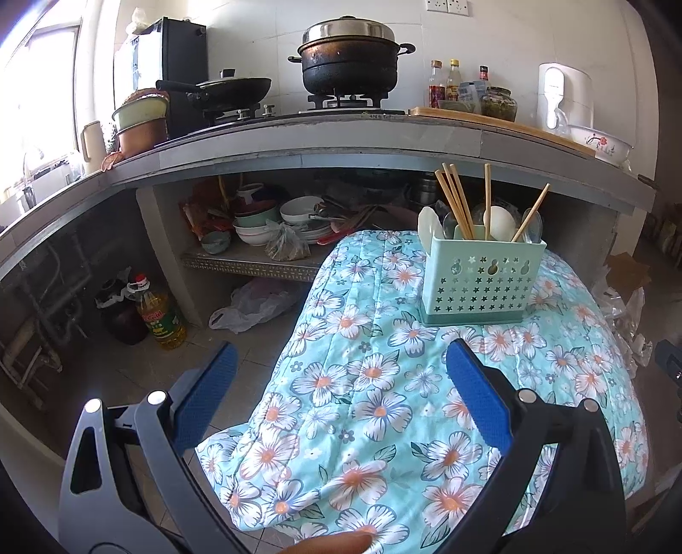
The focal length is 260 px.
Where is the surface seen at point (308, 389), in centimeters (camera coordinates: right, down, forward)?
(-4.2, 14.8, 30.2)

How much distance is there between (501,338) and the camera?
1.089 feet

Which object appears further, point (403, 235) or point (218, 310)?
point (218, 310)

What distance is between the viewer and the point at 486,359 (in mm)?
313

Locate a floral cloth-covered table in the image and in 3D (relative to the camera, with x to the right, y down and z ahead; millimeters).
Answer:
(362,405), at (23, 155, 273)

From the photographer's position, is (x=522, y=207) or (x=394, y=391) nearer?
(x=394, y=391)

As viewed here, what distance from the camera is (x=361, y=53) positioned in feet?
1.570

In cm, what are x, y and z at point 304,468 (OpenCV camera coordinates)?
(-3.8, 19.7, 20.5)

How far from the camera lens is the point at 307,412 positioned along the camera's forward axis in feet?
0.904

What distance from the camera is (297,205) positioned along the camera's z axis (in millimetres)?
898

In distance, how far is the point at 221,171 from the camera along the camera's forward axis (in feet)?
1.949

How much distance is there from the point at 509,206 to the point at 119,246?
1.759 meters

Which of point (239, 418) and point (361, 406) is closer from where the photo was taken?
point (361, 406)

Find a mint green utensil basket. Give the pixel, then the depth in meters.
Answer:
(480, 281), 0.336 meters

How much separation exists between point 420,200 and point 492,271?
25.88 inches

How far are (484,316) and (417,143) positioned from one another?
0.328 m

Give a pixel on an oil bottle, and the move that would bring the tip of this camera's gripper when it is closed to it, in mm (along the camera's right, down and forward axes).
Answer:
(160,313), offset (-726, 135, 720)

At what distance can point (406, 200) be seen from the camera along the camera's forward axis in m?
0.948

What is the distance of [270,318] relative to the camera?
1.058 m

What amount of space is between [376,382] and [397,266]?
0.828 feet
